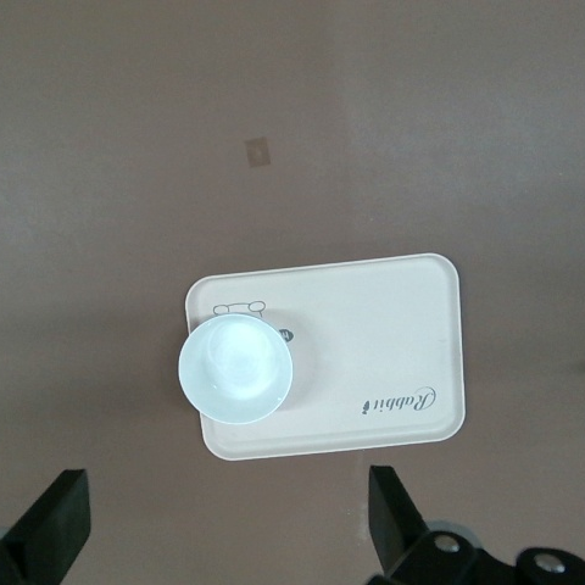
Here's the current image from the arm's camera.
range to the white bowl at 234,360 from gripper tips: 14.4 in
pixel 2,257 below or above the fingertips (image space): above
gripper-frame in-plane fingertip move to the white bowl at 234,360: 0.8 in to the left and 1.5 in down
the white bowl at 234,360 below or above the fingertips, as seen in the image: above
